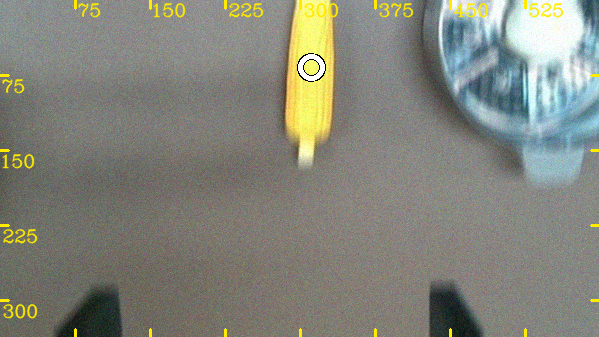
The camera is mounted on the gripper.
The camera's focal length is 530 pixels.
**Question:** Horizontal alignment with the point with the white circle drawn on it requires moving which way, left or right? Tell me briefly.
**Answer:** Pretty sure it's right.

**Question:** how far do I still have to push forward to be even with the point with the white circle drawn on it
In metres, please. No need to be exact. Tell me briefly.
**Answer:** Roughly 0.39 m ahead of the tips.

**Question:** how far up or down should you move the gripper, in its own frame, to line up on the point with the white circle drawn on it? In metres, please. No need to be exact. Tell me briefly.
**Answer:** A correction of 0.05 m up.

